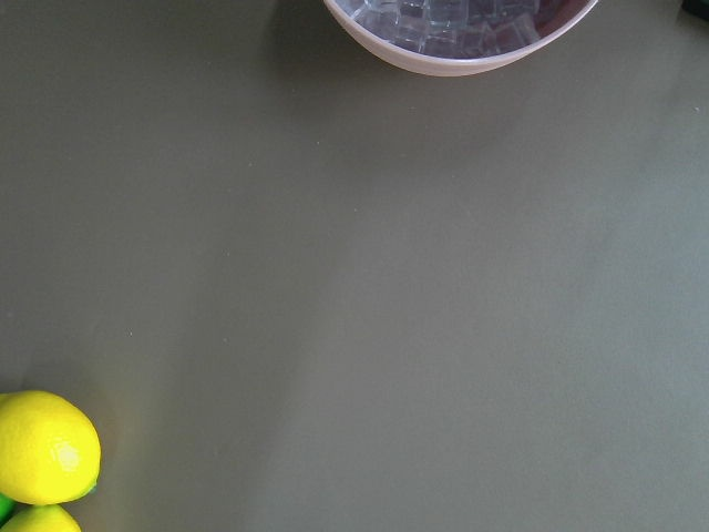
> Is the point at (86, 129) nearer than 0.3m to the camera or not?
no
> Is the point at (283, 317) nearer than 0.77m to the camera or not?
yes
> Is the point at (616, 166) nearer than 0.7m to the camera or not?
yes
